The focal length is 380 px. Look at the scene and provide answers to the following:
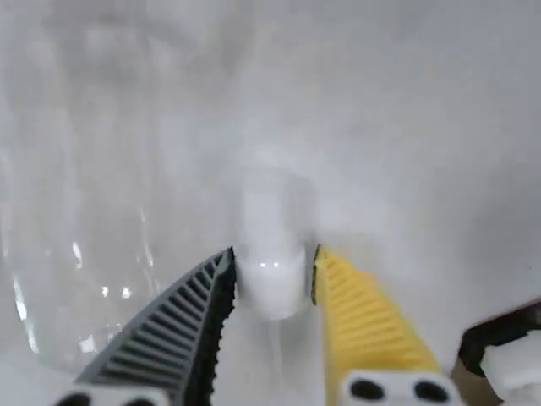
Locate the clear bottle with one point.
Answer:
(81, 270)

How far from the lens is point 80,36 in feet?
0.35

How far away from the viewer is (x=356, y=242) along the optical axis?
126 mm

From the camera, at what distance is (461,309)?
13.1cm

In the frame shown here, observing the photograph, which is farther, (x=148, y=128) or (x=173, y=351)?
(x=148, y=128)

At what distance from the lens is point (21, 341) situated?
14.7cm

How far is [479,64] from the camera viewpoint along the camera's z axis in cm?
10.5

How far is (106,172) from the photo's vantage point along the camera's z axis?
12.1 cm

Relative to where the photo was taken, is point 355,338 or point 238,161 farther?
point 238,161

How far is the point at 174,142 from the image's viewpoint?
0.12 meters

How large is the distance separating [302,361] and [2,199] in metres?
0.12

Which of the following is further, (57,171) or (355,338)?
(57,171)

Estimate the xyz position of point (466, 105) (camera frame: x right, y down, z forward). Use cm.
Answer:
(5.5, -2.8, 10.9)

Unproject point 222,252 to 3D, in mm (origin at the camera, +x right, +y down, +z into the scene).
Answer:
(-16, 16, 127)

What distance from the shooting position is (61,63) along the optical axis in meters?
0.11

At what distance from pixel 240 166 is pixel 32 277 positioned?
86 millimetres

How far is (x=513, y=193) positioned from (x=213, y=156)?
0.09m

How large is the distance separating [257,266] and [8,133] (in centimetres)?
8.7
